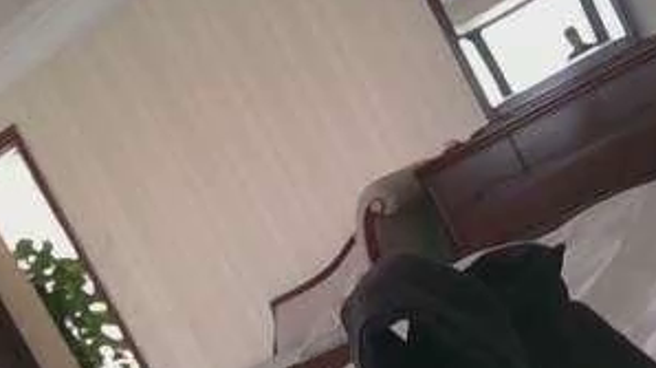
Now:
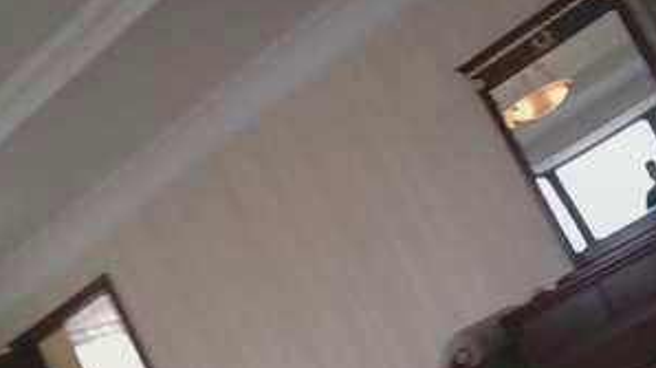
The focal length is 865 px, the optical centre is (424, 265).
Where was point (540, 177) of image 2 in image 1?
[463, 37]
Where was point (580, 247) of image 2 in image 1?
[495, 103]
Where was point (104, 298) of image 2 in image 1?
[13, 152]
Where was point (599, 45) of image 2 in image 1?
out of view
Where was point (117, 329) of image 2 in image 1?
[29, 184]
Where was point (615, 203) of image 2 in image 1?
[532, 61]
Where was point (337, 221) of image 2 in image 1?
[253, 73]
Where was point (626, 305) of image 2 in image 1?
[536, 157]
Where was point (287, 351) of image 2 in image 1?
[204, 205]
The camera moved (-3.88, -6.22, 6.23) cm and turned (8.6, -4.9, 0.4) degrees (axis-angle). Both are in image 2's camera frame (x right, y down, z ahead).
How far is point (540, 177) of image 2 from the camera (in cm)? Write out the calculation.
Same point in image 1: (463, 37)
Lens distortion: small
Without the rotation = (463, 37) rotated by (-8.6, 4.9, -0.4) degrees = (534, 170)
Disparity in y = 170 − 177 = -7 px, too small to triangulate
Depth by eye ≈ 353.3 cm
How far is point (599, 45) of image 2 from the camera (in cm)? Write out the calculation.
Same point in image 1: out of view, so can't triangulate
Depth by eye ≈ 338.2 cm
